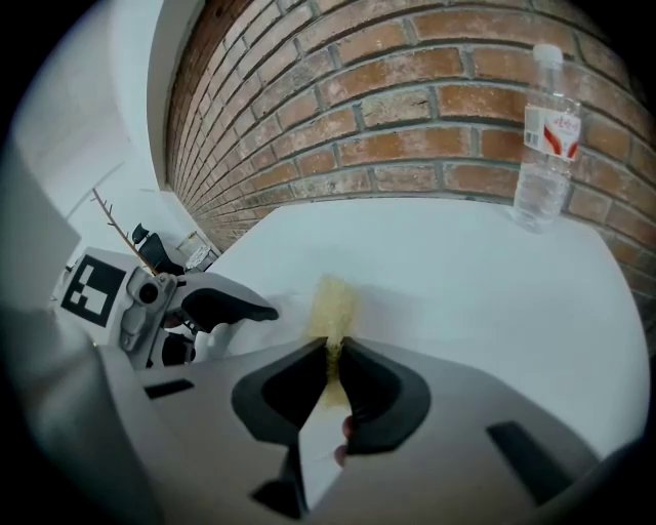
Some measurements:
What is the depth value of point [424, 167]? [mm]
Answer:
Approximately 216 millimetres
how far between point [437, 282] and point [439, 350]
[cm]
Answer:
Approximately 6.8 centimetres
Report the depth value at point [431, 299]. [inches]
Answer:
Approximately 5.1 inches
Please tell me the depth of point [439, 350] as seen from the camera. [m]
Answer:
Approximately 0.099 metres
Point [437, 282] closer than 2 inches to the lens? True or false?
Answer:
False
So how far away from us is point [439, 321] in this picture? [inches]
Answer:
Approximately 4.5 inches
